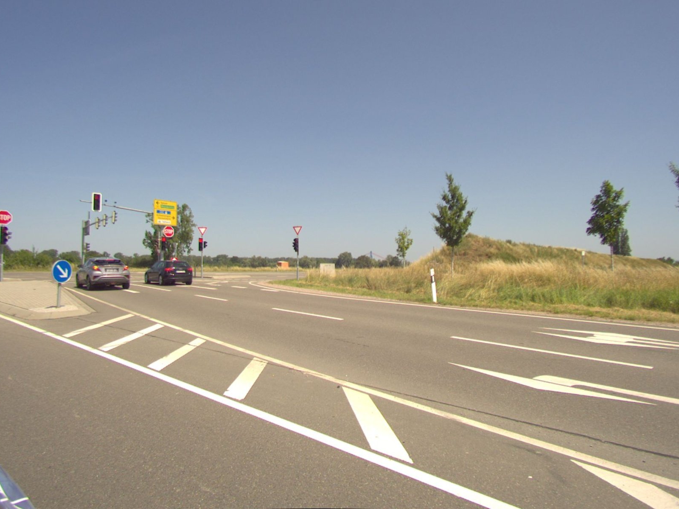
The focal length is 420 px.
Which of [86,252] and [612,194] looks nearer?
[612,194]

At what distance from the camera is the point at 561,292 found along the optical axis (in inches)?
576

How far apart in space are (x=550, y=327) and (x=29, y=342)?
1020 centimetres

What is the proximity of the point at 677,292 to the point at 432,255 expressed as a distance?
128 feet

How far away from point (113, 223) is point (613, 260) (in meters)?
43.8

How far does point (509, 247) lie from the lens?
185 ft

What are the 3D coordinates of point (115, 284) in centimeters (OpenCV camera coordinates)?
(-1054, 138, 1949)

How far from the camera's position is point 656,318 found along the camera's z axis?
33.1 feet

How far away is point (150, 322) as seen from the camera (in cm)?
977

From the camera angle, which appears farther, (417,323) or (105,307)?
(105,307)

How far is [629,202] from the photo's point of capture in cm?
2412

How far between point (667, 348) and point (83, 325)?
36.5 ft

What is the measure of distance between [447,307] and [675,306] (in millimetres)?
5977

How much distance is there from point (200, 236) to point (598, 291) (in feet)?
101

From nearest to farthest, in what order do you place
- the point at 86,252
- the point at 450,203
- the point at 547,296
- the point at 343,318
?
the point at 343,318
the point at 547,296
the point at 450,203
the point at 86,252

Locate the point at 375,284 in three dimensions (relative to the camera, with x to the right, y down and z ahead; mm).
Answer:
(1742, 1444, 20780)

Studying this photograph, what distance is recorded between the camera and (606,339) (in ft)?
24.7

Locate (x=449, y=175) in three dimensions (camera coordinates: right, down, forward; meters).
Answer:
(5.74, -4.01, 22.33)

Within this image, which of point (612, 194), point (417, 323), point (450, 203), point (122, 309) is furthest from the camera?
point (612, 194)

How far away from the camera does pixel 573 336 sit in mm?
7903

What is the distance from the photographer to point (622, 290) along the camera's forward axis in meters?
13.1

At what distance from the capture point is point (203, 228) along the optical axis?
37.3 m

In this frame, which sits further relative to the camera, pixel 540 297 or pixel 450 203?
pixel 450 203
